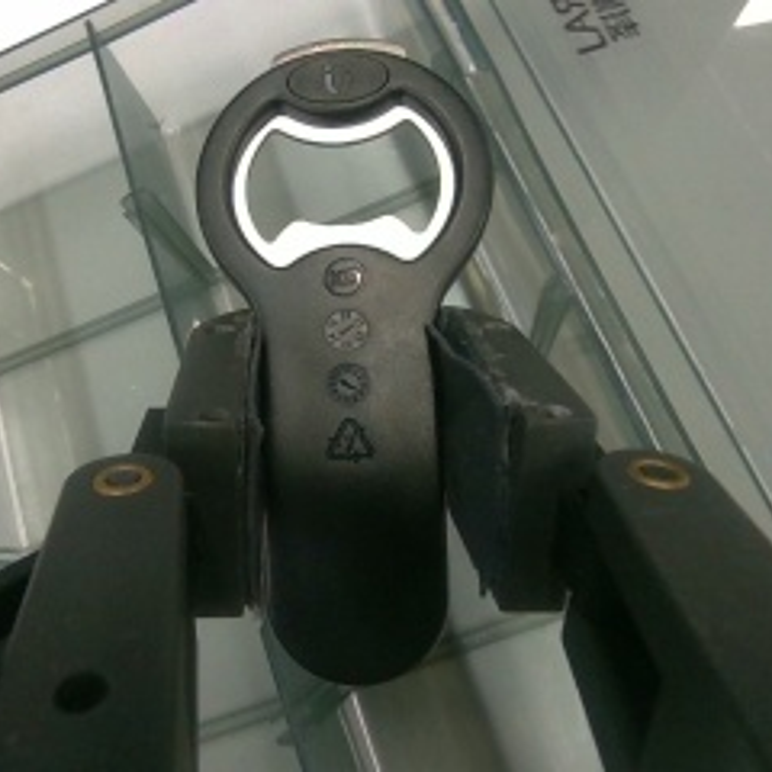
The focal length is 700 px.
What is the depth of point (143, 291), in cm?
17.5
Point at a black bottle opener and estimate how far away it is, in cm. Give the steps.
Pixel: (342, 284)
Edge pixels: (344, 46), (344, 680)
Size in pixels = 680 − 46 = 634 px
True size ≈ 8.4 cm
Distance from the camera = focal length × true size / size in pixels = 700 × 8.4 / 634 = 9.3 cm
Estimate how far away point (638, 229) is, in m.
0.151
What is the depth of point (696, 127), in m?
0.154
